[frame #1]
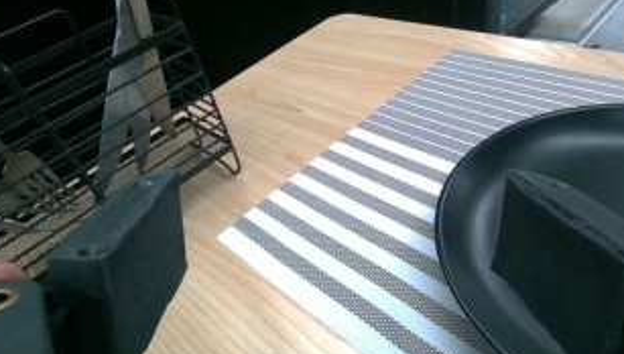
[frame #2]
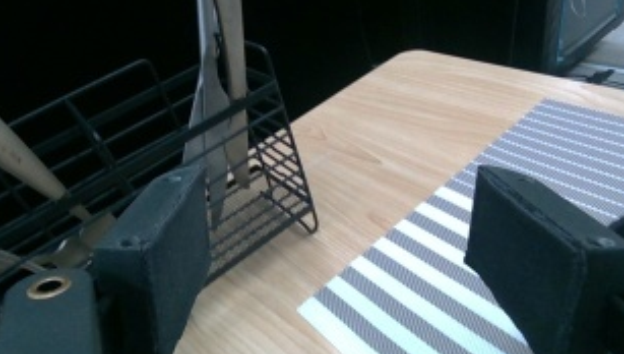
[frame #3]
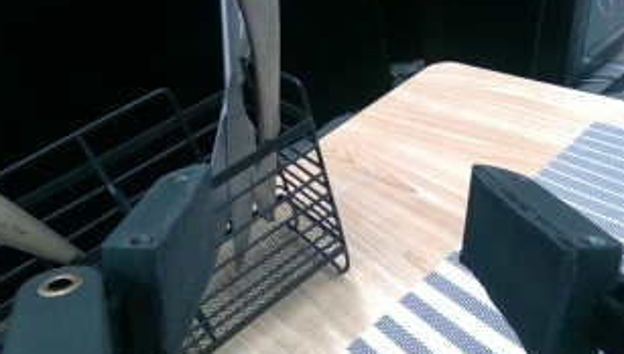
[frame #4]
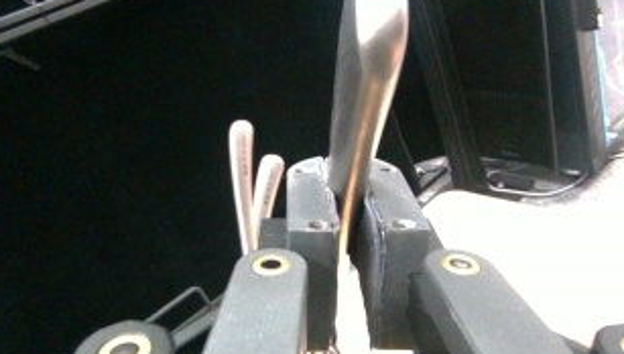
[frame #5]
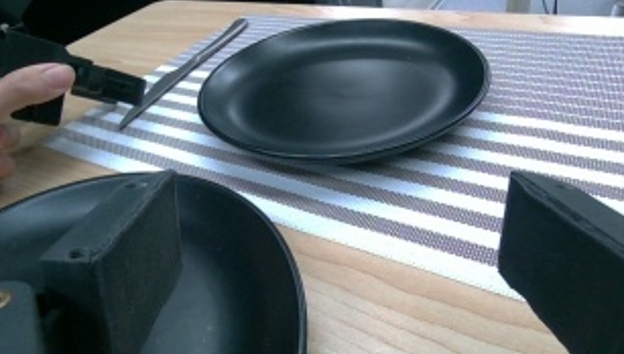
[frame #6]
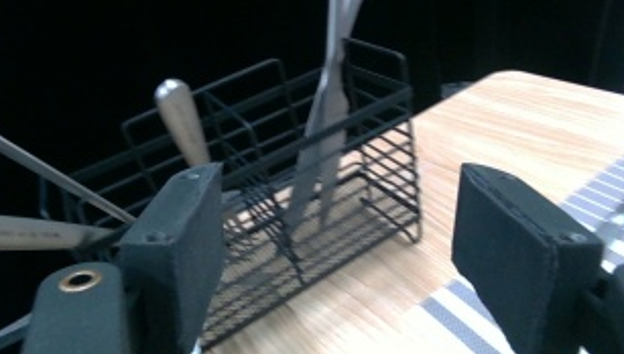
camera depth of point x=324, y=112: 311 mm.
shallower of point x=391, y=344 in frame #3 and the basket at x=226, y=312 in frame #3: Point x=391, y=344 in frame #3.
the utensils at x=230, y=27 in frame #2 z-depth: 202 mm.
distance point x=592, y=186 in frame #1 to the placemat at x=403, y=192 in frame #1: 112 mm.
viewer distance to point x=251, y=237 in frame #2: 350 mm.
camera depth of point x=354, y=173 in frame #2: 382 mm.
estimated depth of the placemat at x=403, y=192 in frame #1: 306 mm.
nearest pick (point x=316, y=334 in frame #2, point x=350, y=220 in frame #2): Point x=316, y=334 in frame #2.
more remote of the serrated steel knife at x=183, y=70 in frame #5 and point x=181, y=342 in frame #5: The serrated steel knife at x=183, y=70 in frame #5.
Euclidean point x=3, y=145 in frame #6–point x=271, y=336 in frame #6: 196 mm.
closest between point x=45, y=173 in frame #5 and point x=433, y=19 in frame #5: Point x=45, y=173 in frame #5.
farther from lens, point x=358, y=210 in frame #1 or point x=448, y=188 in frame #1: Point x=358, y=210 in frame #1.
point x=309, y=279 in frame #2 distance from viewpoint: 304 mm.
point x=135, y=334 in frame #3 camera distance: 71 mm.
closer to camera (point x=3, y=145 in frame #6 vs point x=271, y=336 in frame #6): Point x=3, y=145 in frame #6.
